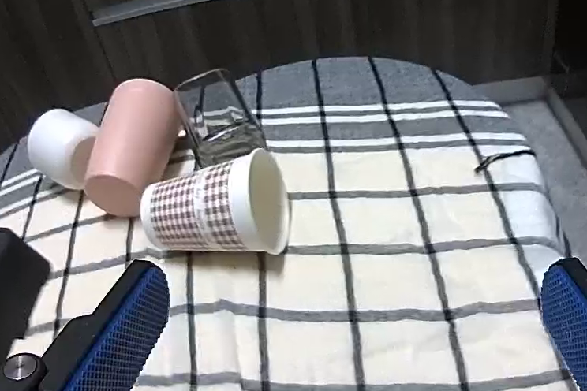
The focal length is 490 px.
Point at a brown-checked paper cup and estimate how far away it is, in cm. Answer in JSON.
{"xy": [235, 205], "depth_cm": 29.8}
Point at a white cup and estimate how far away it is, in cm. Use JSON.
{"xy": [60, 140], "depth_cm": 37.8}
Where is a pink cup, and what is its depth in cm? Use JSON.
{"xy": [139, 130], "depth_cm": 37.6}
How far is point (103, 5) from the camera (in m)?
0.901
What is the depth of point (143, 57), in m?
0.991
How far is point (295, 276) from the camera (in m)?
0.322
